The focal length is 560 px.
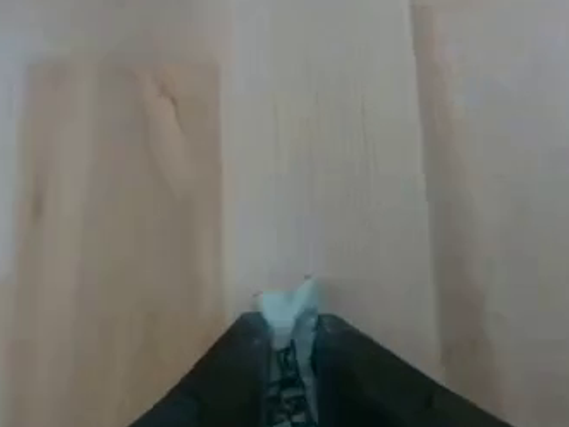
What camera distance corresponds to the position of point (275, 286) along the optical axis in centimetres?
11.1

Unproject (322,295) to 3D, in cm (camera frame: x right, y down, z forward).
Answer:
(0.7, 1.6, 11.2)

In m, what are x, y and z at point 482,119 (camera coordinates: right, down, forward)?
(0.043, -0.020, 0.126)

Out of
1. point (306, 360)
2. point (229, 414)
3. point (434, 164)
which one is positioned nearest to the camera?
point (229, 414)

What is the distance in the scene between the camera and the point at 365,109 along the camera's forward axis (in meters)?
0.123

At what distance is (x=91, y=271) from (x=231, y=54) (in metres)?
0.055

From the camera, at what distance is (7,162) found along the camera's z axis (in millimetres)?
111

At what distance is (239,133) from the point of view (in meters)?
0.119

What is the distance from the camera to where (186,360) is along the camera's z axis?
106 millimetres

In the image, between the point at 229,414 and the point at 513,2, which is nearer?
the point at 229,414

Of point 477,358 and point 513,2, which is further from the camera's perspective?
point 513,2

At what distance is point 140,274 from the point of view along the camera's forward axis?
10.9 cm

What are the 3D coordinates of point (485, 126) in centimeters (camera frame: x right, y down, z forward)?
(4.3, -1.9, 12.6)

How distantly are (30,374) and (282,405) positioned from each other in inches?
1.91

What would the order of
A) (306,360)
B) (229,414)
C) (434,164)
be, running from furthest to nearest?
(434,164)
(306,360)
(229,414)

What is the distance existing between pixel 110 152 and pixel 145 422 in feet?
0.219

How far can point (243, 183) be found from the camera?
11.6 cm

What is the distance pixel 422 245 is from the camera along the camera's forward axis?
0.384ft

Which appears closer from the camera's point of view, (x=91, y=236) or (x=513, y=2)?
(x=91, y=236)

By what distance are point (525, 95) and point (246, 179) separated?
0.065 m

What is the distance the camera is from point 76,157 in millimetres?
113

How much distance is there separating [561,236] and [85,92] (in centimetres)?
10.5

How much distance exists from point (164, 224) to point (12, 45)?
0.052m
